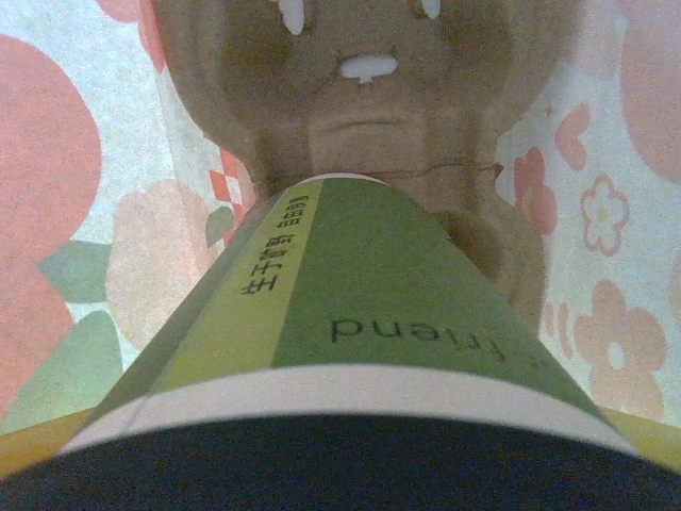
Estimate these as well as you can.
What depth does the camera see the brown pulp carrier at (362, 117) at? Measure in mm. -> 150 millimetres
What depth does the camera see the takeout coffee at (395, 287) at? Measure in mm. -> 73 millimetres
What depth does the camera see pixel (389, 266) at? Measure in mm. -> 80 millimetres
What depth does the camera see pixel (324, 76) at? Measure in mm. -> 154 millimetres
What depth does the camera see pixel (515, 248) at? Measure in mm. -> 179 millimetres
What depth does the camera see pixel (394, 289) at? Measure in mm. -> 73 millimetres
